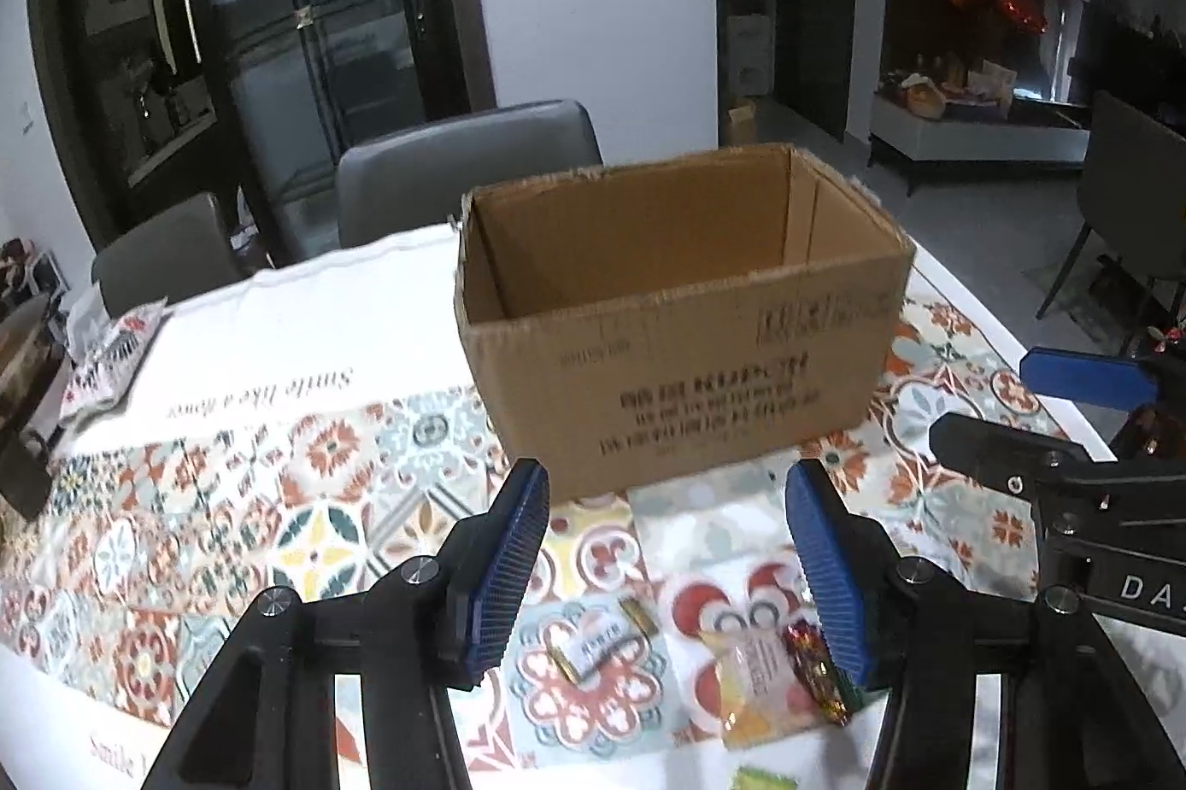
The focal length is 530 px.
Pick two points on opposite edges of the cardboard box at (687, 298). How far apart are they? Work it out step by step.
Actual span: about 19.9 cm
Edges: (664, 161), (716, 464)
Span in pixels = sqrt((716 - 664)^2 + (464 - 161)^2) = 307 px
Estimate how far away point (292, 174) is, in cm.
123.0
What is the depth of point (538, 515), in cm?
11.1
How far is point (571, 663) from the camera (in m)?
0.235
